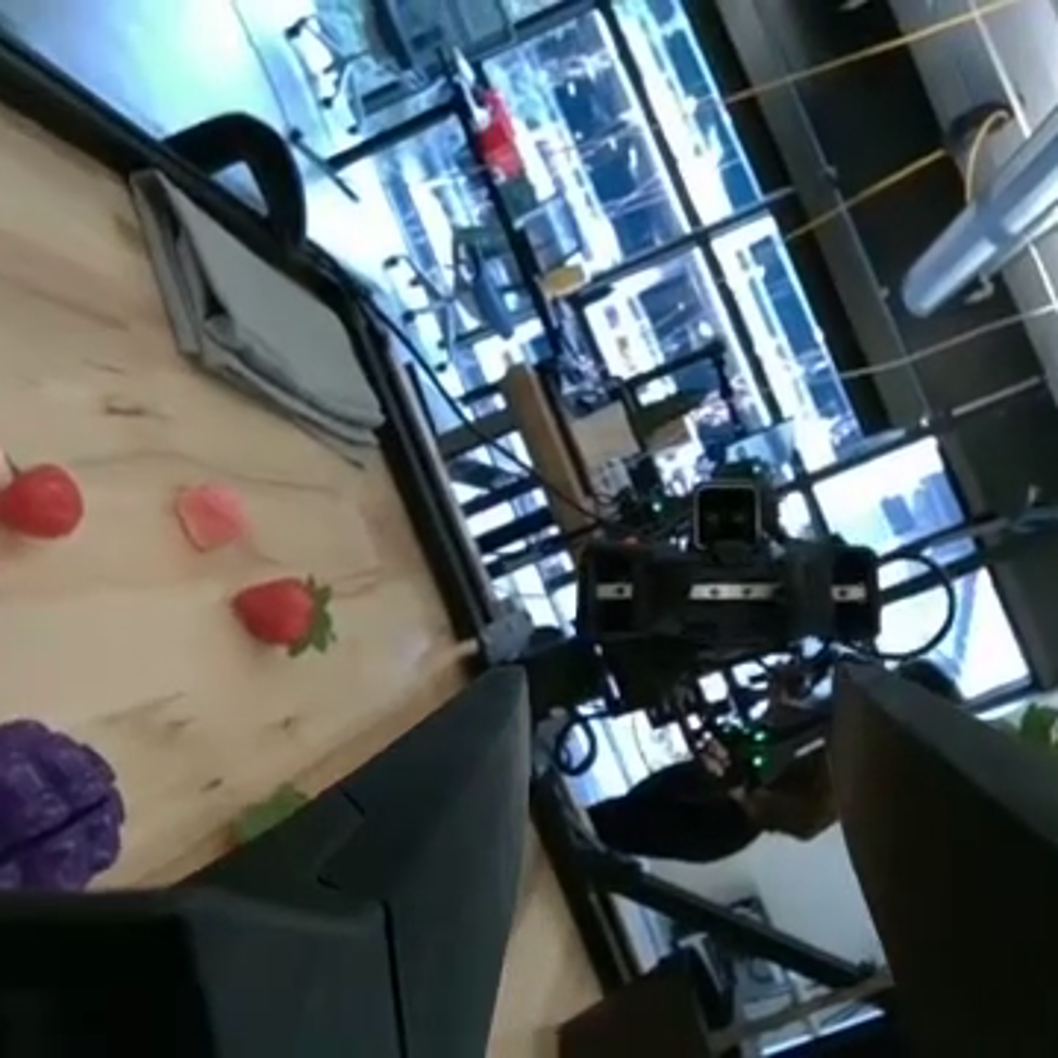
- If the camera pans right, does the strawberry seen at [277, 606] leave the frame earlier or later than whatever is at the centre right now?
- earlier
- Does the roundish dark purple fruit seen at [4, 821] fail to be farther from the lens than the strawberry seen at [277, 606]?
- yes
